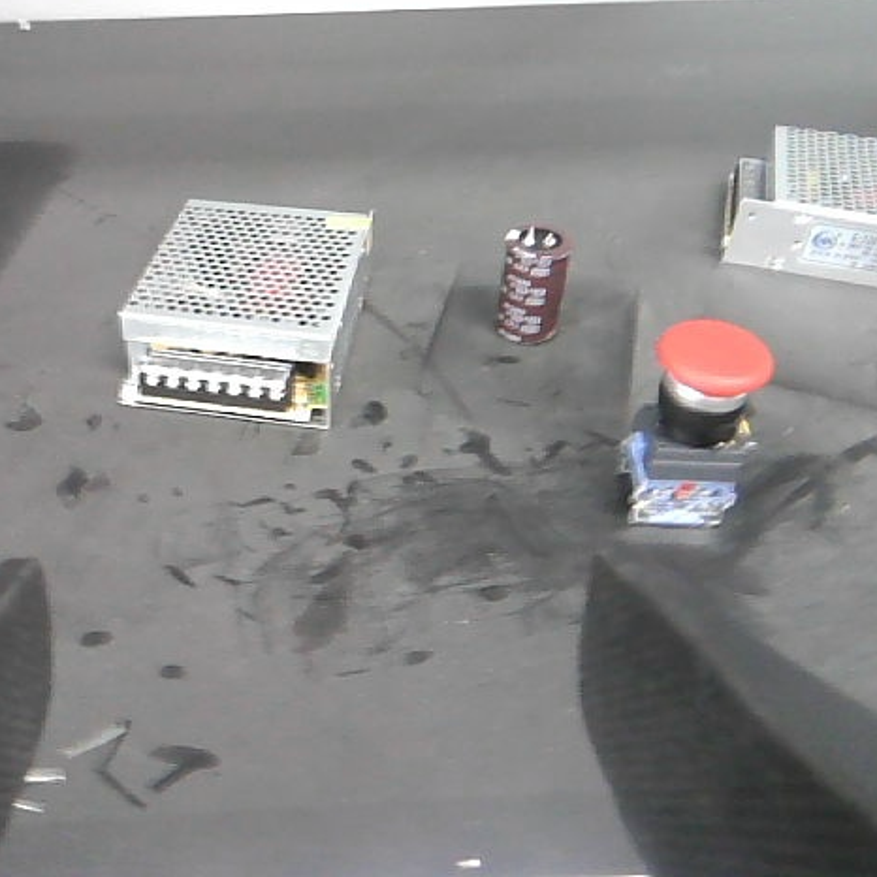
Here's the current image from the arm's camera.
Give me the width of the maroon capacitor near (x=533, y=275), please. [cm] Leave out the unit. 2.9
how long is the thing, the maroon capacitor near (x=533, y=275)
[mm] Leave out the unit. 57
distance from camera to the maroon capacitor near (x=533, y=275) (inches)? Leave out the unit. 17.0
